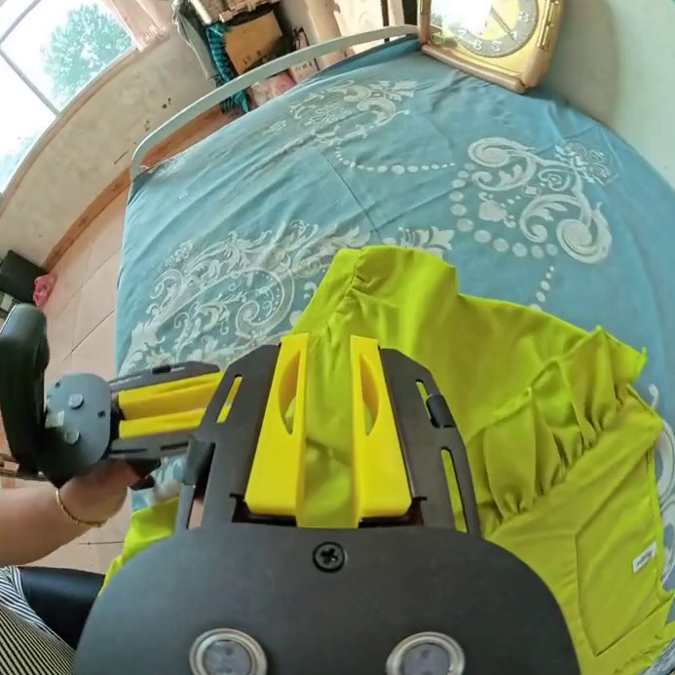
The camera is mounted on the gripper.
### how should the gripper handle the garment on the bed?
Pinch a single edge gently and lift slowly so the thin fabric doesn't snag or tear.

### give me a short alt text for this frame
Black and yellow grippers held over a lime green garment on a bed with a blue patterned sheet.

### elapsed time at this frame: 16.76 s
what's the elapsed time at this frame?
The elapsed time is 16.76 s.

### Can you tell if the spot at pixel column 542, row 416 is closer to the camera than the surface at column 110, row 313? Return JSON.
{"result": true}

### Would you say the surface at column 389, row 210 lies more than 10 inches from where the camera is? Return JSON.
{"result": true}

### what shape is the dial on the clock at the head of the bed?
round

